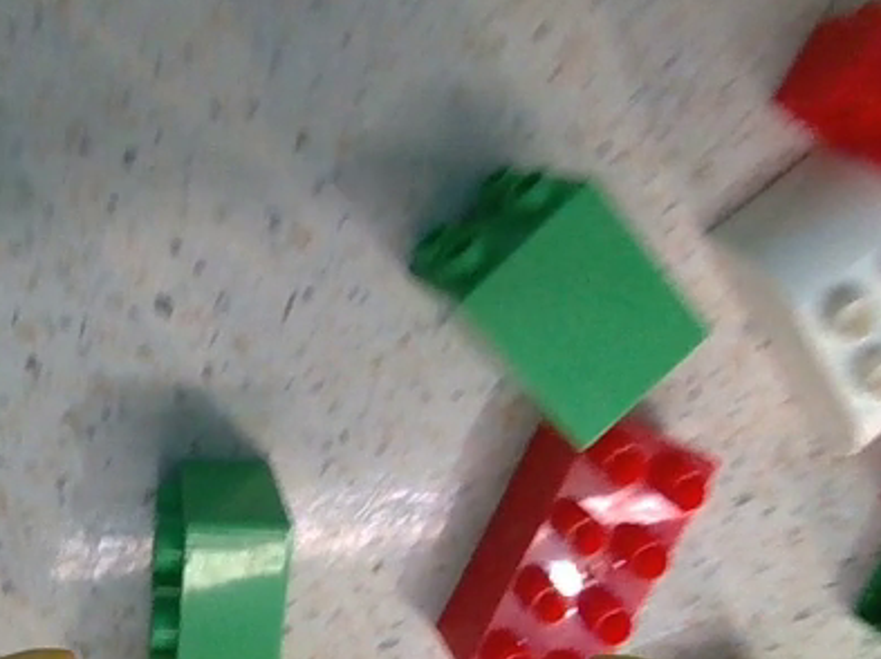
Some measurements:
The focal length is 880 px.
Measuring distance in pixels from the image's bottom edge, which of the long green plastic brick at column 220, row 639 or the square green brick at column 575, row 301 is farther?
The square green brick.

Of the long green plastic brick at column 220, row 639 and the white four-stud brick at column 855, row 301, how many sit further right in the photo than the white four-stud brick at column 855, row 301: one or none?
None.

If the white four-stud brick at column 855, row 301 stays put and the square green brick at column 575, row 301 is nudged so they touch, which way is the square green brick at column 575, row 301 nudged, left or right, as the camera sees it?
Right.

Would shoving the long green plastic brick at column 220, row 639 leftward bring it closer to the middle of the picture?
No.

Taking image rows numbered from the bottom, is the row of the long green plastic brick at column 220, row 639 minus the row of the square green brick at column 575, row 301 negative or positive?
Negative.

